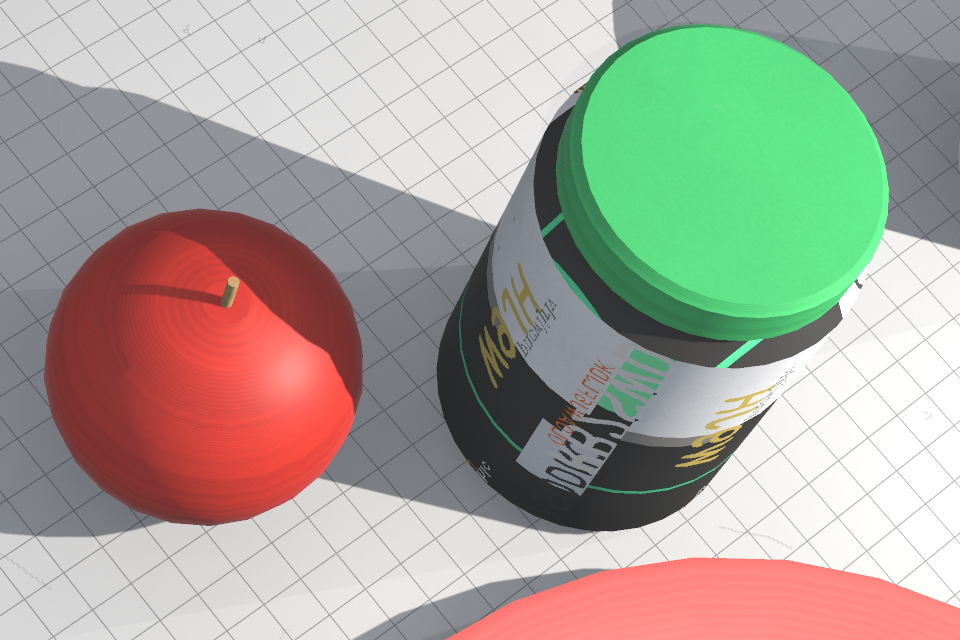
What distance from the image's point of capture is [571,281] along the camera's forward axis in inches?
21.62

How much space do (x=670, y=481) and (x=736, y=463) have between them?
0.051 metres

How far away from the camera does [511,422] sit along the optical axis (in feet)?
1.976

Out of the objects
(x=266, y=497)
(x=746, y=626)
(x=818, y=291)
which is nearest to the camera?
(x=818, y=291)

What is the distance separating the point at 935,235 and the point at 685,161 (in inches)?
6.77

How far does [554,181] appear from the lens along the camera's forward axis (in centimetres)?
55.5

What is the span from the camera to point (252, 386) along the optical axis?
56.4 cm

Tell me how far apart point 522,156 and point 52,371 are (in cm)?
15.4

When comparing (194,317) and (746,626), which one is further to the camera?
(746,626)

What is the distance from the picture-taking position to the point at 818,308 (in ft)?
1.782

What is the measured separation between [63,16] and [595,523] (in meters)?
0.186

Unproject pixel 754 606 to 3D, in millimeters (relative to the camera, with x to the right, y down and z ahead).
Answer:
(64, 67, 619)

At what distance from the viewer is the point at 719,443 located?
1.949 feet

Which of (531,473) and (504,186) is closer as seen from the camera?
(531,473)

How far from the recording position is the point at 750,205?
54.4 centimetres

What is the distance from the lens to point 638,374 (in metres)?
0.557

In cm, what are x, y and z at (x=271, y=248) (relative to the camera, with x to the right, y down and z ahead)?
(-4.6, -1.6, 58.0)
